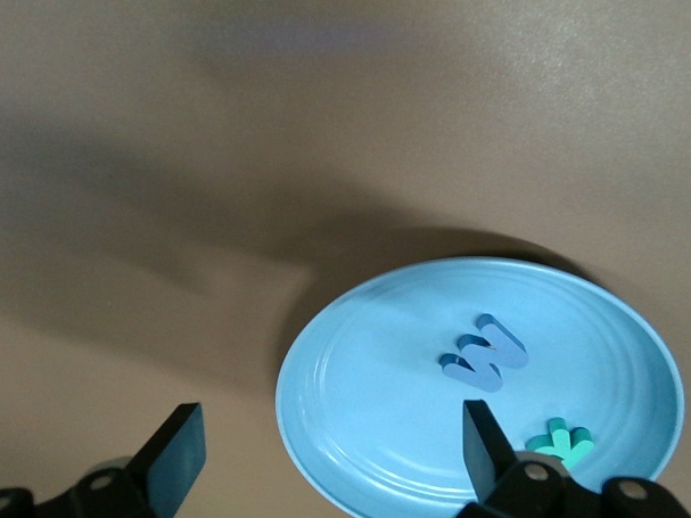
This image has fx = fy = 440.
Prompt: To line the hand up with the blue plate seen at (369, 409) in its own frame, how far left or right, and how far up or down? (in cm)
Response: 1.5 centimeters to the right; 4.2 centimeters down

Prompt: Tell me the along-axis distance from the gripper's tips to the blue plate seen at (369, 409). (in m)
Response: 0.080 meters

